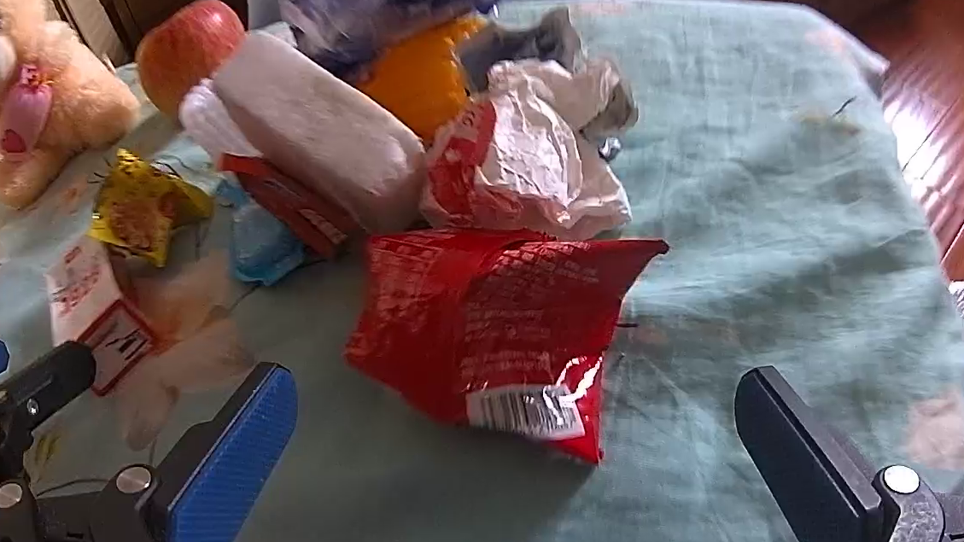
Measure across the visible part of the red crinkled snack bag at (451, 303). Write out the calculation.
Actual span ≈ 7.3 cm
Endpoints: (367, 280), (608, 347)
Apparent span = √((608 - 367)² + (347 - 280)²) = 250 px
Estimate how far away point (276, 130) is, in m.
0.152
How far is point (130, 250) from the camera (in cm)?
20.9
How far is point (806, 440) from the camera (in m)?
0.074
